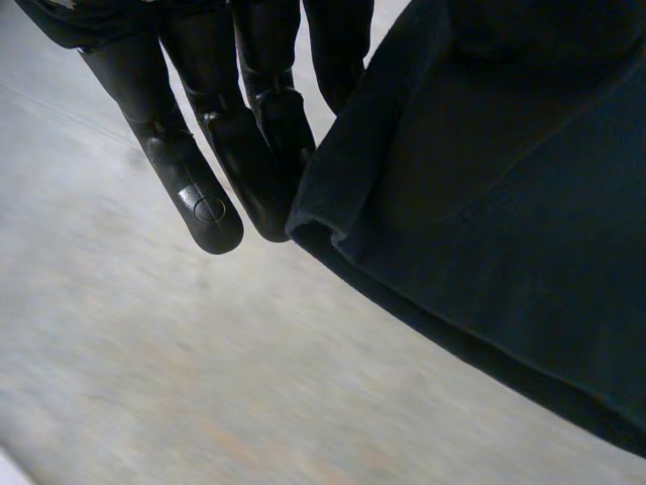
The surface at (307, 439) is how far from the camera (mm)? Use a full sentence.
Looking through the camera, the surface at (307, 439) is about 542 millimetres away.
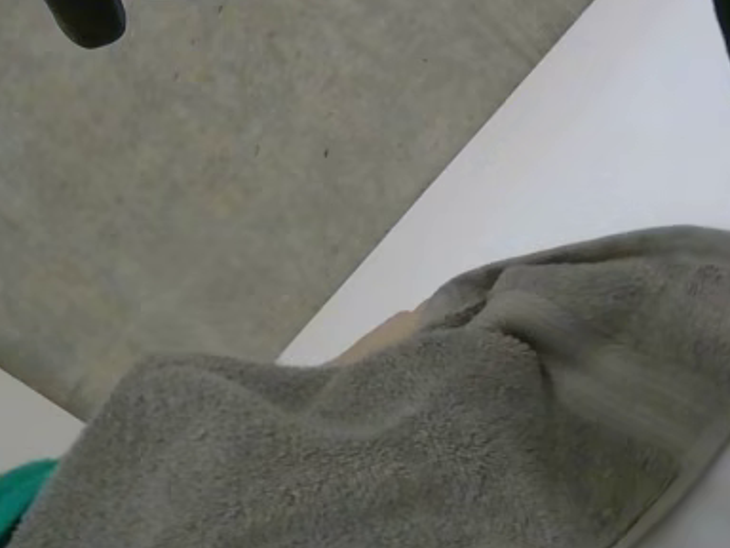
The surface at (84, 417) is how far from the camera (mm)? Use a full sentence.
Looking through the camera, the surface at (84, 417) is about 768 millimetres away.
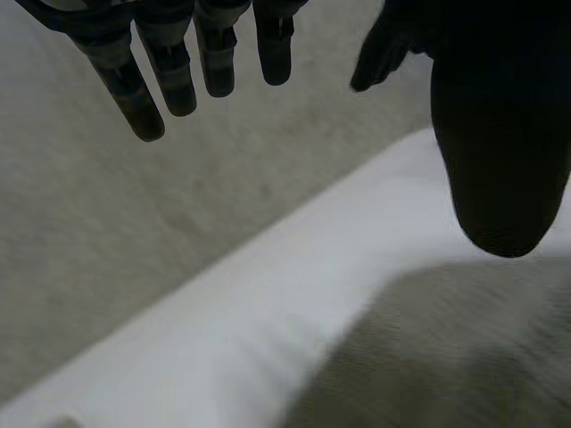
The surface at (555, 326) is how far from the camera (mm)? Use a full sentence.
Looking through the camera, the surface at (555, 326) is about 221 millimetres away.
